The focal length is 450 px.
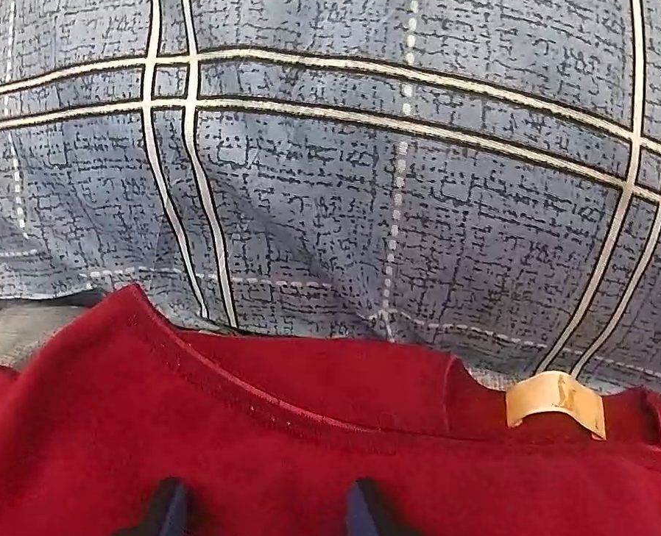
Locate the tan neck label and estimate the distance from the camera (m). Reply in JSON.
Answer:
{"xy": [556, 402], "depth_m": 0.144}

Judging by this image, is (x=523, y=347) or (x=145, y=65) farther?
(x=523, y=347)

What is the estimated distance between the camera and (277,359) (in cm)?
14.8

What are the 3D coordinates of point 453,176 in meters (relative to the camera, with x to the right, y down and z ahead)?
(0.037, -0.028, 0.131)

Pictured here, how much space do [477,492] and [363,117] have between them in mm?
106

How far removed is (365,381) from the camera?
147mm

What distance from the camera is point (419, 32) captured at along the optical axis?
0.117m

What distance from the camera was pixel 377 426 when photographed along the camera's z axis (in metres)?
0.131

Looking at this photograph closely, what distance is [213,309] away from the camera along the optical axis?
0.581ft

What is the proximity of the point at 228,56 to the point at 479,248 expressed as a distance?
0.096m

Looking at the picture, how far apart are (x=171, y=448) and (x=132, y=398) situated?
18 millimetres

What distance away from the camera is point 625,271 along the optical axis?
0.434 feet

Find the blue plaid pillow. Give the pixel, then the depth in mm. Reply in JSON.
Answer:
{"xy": [331, 113], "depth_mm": 129}

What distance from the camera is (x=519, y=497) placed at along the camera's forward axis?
99 mm

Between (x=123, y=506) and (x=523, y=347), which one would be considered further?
(x=523, y=347)

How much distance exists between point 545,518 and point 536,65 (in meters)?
0.122

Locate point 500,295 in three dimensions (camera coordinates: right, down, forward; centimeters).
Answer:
(5.9, 0.7, 15.0)

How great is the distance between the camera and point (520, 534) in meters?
0.090

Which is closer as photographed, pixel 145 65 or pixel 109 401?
pixel 109 401
